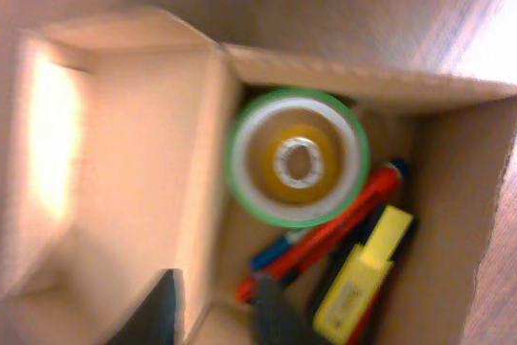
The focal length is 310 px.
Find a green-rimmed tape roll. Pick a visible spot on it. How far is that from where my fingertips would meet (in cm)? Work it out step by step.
Where the fingertips would meet: pixel (217, 283), depth ≈ 9.5 cm
Green-rimmed tape roll: pixel (263, 118), depth ≈ 22.3 cm
Forward = object depth - fingertip depth = 22.3 - 9.5 = 12.8 cm
Right of the fingertips ≈ 3.2 cm
Down from the fingertips ≈ -7.3 cm
Distance = sqrt(forward^2 + right^2 + down^2) = sqrt(12.8^2 + 3.2^2 + (-7.3)^2) = 15.1 cm
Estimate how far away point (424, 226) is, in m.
0.187
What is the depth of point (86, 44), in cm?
22.0
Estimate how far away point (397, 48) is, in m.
0.230
